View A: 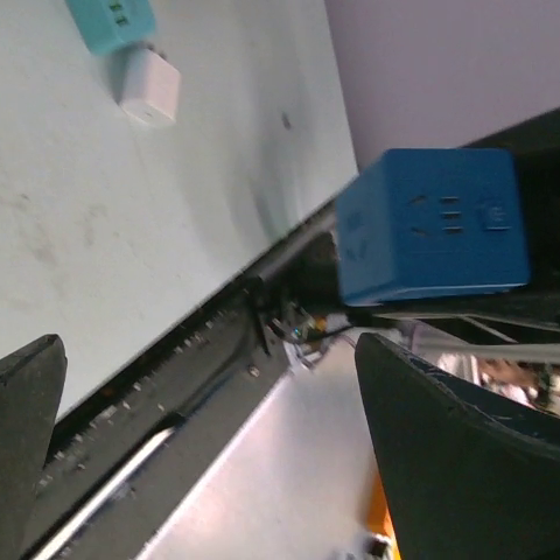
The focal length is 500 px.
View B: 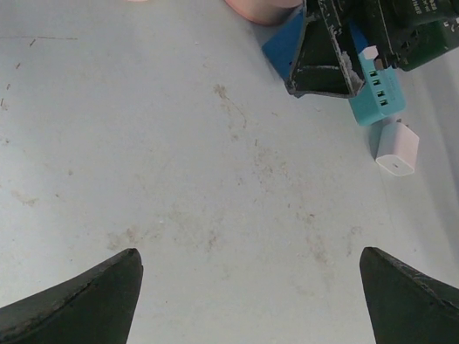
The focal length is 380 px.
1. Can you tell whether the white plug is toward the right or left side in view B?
right
